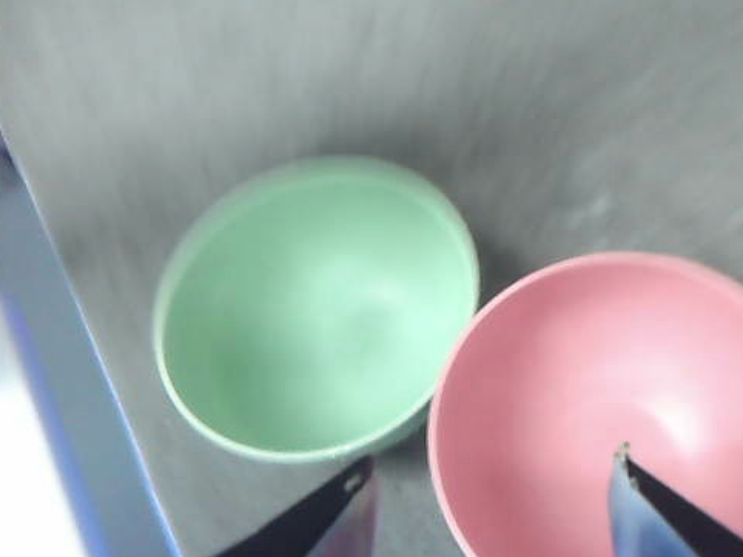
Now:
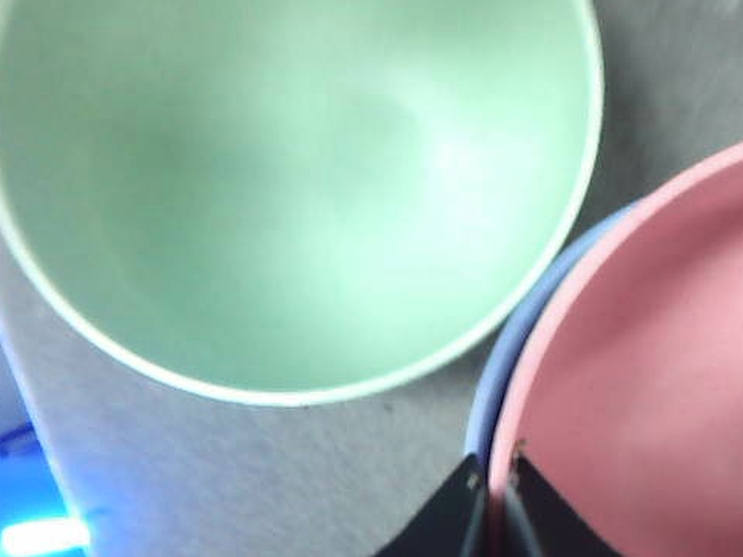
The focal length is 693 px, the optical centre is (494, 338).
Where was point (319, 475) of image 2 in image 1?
hidden
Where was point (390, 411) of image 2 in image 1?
[400, 491]
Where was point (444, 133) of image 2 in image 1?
[415, 317]
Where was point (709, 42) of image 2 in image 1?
[568, 241]
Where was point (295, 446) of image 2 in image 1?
hidden
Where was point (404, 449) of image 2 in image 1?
[411, 516]
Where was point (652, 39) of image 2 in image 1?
[534, 245]
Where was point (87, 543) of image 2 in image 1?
out of view
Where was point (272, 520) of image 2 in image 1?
out of view
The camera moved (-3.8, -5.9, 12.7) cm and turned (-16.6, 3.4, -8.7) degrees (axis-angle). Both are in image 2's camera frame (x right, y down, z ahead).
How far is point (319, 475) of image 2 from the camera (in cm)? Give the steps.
Same point in image 1: hidden, so can't triangulate
Depth ≈ 23.0 cm
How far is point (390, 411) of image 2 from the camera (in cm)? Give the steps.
Same point in image 1: (400, 491)
Lens distortion: small
With the camera's turn undone = (400, 491) rotated by (16.6, -3.4, 8.7) degrees = (353, 270)
Shift in y = 270 - 411 = -141 px
Pixels from centre = 270 - 338 = -68 px
Depth = (focal length × move down - pixels from centre × move ahead) / shift = (693 × (-5.9) - (-68) × 12.7) / (-141) = (-4088.7 - (-863.6)) / (-141) = -3225.1 / (-141) = 22.9 cm
